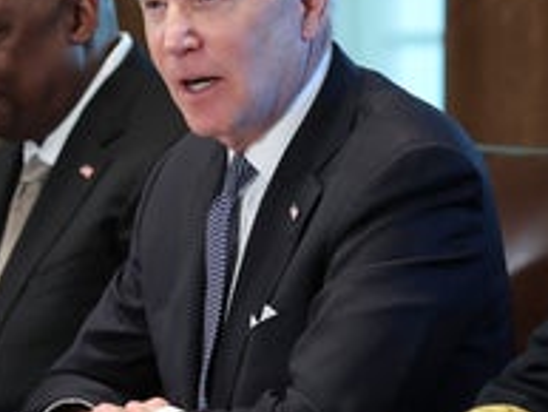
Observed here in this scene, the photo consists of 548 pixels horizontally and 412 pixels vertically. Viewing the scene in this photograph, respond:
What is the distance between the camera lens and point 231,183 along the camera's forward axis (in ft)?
11.0

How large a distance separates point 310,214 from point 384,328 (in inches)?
9.1

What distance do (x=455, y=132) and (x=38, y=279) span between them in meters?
0.92

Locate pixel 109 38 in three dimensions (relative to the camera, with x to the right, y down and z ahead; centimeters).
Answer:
(-26, -26, 415)

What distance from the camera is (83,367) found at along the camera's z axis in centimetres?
355

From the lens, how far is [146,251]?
3.48 metres

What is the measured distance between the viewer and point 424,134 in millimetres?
3160

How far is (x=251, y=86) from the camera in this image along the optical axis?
10.8 feet

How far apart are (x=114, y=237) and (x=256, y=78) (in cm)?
71

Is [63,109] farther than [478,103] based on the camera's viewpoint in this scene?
No

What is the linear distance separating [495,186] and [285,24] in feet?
1.86

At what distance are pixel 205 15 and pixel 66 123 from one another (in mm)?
797

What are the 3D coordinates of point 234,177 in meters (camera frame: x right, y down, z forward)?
(-0.05, -0.04, 3.36)

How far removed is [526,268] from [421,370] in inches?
25.6

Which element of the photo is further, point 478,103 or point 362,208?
point 478,103

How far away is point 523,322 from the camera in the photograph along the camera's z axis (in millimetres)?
3722

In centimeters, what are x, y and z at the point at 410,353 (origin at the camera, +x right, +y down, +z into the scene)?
(15, 17, 301)

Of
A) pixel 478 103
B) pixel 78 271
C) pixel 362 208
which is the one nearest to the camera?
pixel 362 208

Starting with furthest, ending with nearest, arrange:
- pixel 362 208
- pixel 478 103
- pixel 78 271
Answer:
pixel 478 103
pixel 78 271
pixel 362 208

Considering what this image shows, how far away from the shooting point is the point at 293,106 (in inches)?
131

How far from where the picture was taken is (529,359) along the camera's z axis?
9.38 ft

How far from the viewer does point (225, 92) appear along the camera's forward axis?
328cm

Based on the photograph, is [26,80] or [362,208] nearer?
[362,208]
